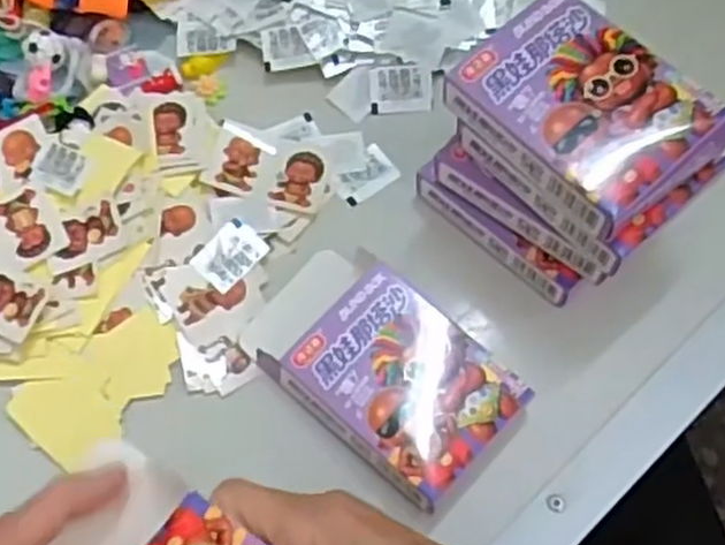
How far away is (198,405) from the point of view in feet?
1.270

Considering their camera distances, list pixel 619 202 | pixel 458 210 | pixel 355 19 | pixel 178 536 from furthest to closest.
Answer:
pixel 355 19, pixel 458 210, pixel 619 202, pixel 178 536

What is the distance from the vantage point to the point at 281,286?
1.335ft

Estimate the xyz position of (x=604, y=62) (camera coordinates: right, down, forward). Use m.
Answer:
(0.096, -0.083, 0.341)

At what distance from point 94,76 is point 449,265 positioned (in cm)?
21.6

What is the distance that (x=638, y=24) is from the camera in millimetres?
469

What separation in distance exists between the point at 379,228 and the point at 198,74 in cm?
13.3

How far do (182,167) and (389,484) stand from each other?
0.187m

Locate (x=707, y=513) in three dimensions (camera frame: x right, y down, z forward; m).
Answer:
(0.222, 0.155, 0.549)

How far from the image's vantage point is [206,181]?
1.396ft

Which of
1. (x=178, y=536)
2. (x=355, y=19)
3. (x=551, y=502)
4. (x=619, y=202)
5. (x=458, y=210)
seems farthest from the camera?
(x=355, y=19)

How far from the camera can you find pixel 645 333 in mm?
400

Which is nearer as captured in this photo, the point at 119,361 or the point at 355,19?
the point at 119,361

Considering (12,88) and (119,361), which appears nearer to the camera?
(119,361)

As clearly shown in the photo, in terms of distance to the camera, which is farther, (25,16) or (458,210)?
(25,16)

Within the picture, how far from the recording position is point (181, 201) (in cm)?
42.1

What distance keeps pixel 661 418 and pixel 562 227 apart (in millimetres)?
98

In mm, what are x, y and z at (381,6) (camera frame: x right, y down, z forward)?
(10, -139, 447)

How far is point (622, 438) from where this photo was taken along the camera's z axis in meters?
0.377

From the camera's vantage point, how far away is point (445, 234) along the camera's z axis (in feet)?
1.379

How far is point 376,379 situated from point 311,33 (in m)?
0.195

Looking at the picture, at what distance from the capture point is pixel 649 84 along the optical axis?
33.5 cm

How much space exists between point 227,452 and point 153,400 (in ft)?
0.137
